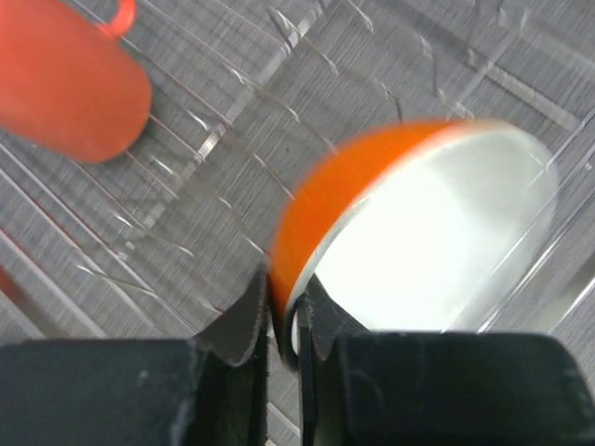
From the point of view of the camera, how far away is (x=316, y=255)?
10.5 cm

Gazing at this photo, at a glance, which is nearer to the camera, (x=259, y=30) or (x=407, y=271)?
(x=407, y=271)

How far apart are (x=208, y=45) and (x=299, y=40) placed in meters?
0.07

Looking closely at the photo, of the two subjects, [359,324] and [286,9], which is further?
[286,9]

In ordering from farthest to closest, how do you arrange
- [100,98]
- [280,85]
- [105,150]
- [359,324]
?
[280,85], [105,150], [100,98], [359,324]

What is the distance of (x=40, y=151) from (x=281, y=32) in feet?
0.69

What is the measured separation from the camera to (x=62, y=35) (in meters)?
0.19

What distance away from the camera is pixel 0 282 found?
30.3 centimetres

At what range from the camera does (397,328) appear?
176 mm

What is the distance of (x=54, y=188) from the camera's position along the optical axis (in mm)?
304

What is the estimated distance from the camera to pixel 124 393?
3.1 centimetres

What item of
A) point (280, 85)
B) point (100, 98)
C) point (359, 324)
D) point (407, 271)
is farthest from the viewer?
point (280, 85)

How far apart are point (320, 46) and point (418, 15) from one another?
0.237ft

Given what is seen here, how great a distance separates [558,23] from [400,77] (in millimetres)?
111

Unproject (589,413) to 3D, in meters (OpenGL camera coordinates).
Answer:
(0.024, -0.015, -0.031)

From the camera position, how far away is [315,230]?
0.360ft

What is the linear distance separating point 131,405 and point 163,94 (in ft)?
1.00

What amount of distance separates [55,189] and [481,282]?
1.008ft

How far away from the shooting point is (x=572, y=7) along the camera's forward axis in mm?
262

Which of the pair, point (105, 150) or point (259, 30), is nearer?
point (105, 150)

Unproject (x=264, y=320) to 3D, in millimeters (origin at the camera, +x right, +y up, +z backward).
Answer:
(-8, -23, -92)

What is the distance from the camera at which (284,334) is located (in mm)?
111

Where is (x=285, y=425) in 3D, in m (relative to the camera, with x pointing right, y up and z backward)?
(-0.008, -0.139, -0.264)
